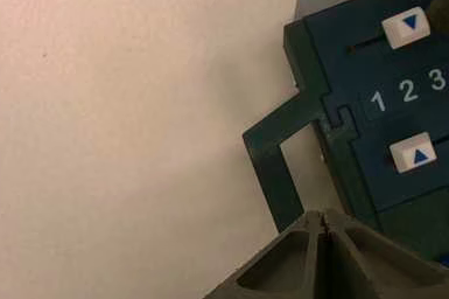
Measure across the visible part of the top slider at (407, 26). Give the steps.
Real size: about 1.9 cm
Edges: (387, 35), (427, 19)
Size in the image = sqrt((427 - 387)^2 + (35 - 19)^2) = 43 px
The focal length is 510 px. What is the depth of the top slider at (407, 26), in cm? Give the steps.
Depth = focal length * real size / size in the image = 510 * 1.9 / 43 = 22.5 cm
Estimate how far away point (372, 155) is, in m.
0.242
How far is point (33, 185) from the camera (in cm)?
32.4
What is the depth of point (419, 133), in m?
0.242
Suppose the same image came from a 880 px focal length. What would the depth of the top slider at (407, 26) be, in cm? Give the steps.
Depth = focal length * real size / size in the image = 880 * 1.9 / 43 = 38.9 cm
